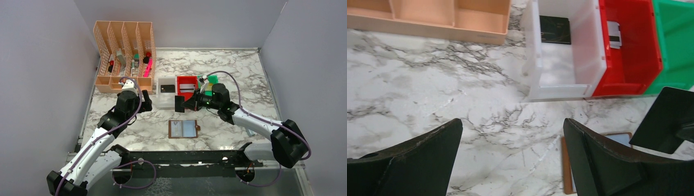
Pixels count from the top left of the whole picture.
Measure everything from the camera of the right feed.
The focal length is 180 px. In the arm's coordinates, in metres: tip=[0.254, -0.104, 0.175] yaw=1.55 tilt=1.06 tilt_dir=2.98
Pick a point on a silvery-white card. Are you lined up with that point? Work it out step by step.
Silvery-white card: at (614, 34)
Going straight down, the gripper lands at: (494, 126)
Error right in the image ~ 0.255 m
Error up in the image ~ 0.200 m
Image right, in the arm's axes = (cos(yaw), sin(yaw)) = (cos(1.55), sin(1.55)) = (0.021, 1.000)
Image up, in the arm's axes = (-sin(yaw), cos(yaw)) = (-1.000, 0.021)
Move = error right * image right + error up * image up = 0.255 * (0.021, 1.000) + 0.200 * (-1.000, 0.021) = (-0.195, 0.259) m
Goal = tip + move = (0.254, -0.104) + (-0.195, 0.259) = (0.059, 0.155) m
Distance to move = sqrt((-0.195)**2 + 0.259**2) = 0.324 m
Lined up (within 0.02 m)? 0.324 >= 0.02, so no
